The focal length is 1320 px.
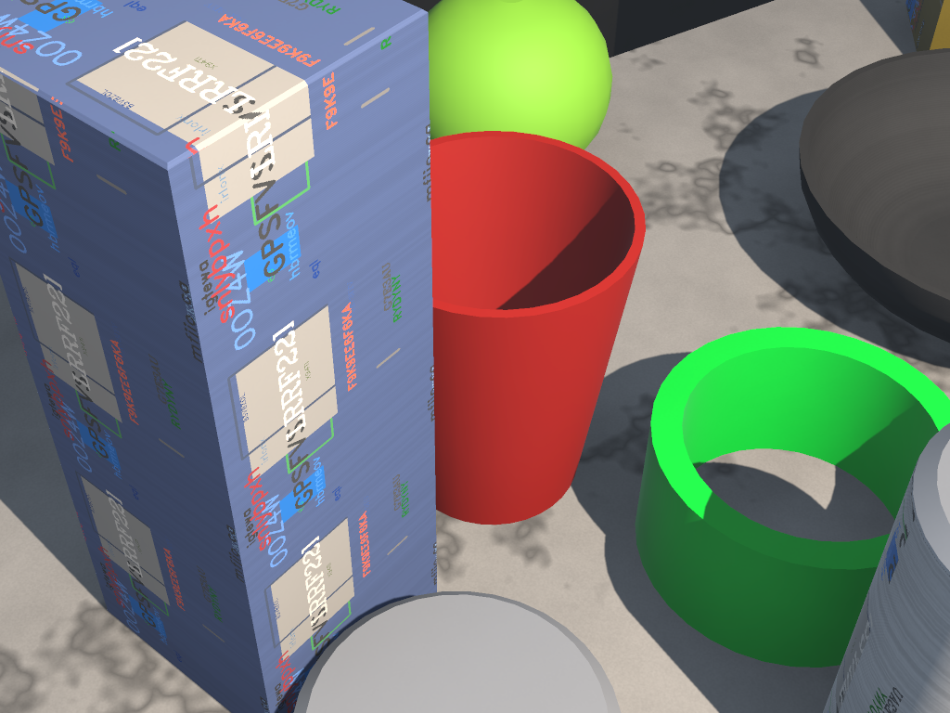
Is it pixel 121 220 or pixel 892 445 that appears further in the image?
pixel 892 445

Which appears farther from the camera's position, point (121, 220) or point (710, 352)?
point (710, 352)

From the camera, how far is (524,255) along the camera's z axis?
1.389 ft

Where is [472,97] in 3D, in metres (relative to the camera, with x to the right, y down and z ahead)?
(-0.001, -0.097, 0.498)

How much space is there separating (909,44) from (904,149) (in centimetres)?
11.5

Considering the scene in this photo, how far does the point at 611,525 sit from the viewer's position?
0.42m

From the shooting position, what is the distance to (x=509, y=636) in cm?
35.2

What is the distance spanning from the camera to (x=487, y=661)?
1.137 ft

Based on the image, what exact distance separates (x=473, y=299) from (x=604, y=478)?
0.07 m

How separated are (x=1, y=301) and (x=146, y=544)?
193 millimetres

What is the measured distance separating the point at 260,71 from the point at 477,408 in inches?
5.89

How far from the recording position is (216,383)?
26.5cm

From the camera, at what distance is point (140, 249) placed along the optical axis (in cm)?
24.9

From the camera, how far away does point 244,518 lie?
297mm

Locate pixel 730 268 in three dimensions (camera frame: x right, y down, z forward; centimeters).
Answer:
(9.9, -3.4, 51.3)

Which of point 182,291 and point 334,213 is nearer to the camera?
point 182,291

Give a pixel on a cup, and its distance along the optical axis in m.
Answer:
(522, 361), 0.358 m

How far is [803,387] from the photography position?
0.42 meters
